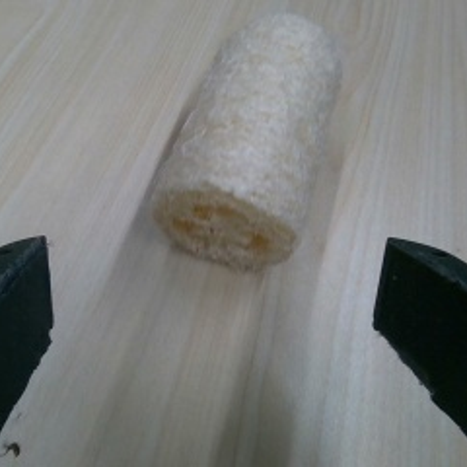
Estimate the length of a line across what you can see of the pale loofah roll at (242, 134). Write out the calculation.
True size ≈ 4.3 cm
Opposite edges: (188, 116), (318, 159)
Size in pixels = √((318 - 188)² + (159 - 116)²) = 137 px
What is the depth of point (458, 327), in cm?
7.3
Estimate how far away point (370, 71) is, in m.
0.21
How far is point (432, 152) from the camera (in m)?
0.18
